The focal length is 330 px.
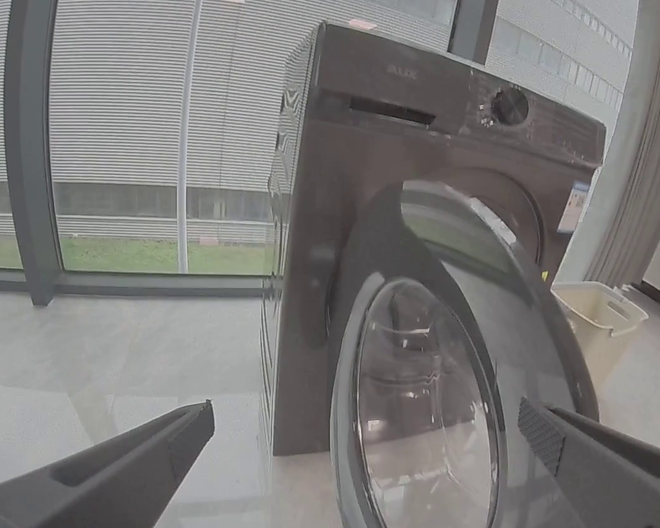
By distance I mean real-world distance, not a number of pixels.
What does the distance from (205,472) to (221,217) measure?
0.84 meters

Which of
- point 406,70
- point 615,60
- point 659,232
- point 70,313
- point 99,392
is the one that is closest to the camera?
point 406,70

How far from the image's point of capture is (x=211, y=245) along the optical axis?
48.30 inches

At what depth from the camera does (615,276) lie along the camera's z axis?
65.14 inches

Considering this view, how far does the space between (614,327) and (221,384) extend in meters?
1.32

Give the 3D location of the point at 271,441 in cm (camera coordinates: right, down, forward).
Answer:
(-13.9, 40.8, 70.3)

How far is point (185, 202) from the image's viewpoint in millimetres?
1121

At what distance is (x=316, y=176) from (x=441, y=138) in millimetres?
180

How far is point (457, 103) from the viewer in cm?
38.6

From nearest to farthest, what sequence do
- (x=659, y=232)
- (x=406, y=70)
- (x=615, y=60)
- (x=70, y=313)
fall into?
1. (x=406, y=70)
2. (x=70, y=313)
3. (x=615, y=60)
4. (x=659, y=232)

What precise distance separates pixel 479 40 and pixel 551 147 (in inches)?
30.68

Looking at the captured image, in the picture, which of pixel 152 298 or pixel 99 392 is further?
pixel 152 298

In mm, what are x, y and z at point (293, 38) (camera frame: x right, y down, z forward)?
(-134, -737, 933)

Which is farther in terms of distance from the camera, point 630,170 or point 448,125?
point 630,170

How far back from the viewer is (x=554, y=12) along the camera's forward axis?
1027 millimetres

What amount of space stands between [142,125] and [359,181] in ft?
3.01

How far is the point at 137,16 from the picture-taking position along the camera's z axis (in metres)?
0.78

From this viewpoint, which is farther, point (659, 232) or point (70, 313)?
point (659, 232)

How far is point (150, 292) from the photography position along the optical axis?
3.808ft

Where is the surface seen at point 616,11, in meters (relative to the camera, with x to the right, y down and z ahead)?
(1.579, -1.399, 1.086)

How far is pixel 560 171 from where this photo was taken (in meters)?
0.49

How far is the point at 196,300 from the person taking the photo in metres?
1.20

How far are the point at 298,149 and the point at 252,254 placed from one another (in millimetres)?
945
